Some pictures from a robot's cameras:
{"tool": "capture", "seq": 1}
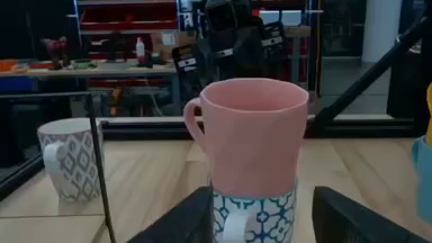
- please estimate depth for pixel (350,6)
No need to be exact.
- around 4.8 meters
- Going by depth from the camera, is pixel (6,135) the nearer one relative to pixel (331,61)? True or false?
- true
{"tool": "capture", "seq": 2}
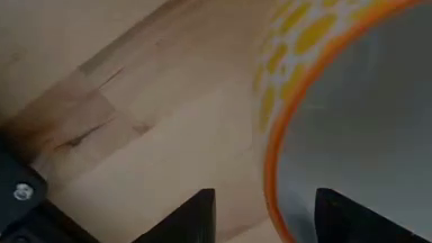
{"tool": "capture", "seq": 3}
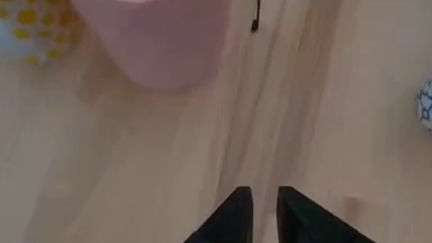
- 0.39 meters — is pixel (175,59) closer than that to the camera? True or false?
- true
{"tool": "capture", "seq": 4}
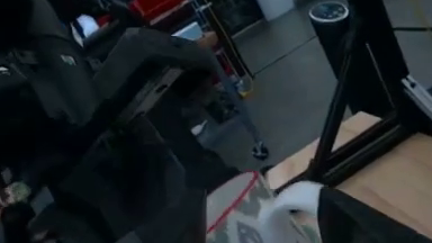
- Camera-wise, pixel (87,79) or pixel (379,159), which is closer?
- pixel (87,79)
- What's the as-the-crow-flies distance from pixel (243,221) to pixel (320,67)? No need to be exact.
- around 3.9 meters
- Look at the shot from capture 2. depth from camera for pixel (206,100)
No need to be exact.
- around 0.2 meters
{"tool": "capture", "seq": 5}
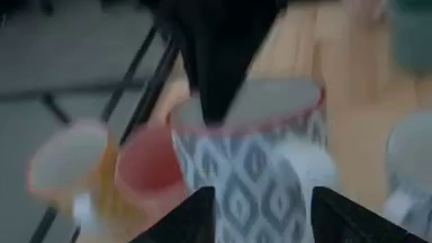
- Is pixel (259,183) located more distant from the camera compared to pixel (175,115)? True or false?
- false
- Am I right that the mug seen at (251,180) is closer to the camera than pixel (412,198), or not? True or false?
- true
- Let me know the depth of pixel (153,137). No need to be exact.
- around 0.4 meters
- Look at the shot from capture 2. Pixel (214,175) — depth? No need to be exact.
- around 0.2 meters
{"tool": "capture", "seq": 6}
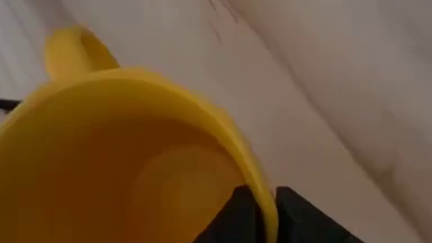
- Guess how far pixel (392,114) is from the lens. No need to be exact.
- around 0.2 meters
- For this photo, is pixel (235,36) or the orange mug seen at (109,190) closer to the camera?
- the orange mug seen at (109,190)
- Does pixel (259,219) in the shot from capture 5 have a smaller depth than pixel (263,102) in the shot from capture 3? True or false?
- true
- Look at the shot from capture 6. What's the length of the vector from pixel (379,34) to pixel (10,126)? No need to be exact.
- around 0.2 meters
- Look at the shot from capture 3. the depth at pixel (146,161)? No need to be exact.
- around 0.2 meters
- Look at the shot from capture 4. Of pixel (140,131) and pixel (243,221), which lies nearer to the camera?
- pixel (243,221)
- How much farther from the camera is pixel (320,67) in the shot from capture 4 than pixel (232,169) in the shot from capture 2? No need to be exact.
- 3.6 meters
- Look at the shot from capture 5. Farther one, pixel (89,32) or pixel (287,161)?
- pixel (89,32)
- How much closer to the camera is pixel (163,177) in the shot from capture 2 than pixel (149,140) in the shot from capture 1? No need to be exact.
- 0.6 meters
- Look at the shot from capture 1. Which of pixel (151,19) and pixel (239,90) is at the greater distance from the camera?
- pixel (151,19)
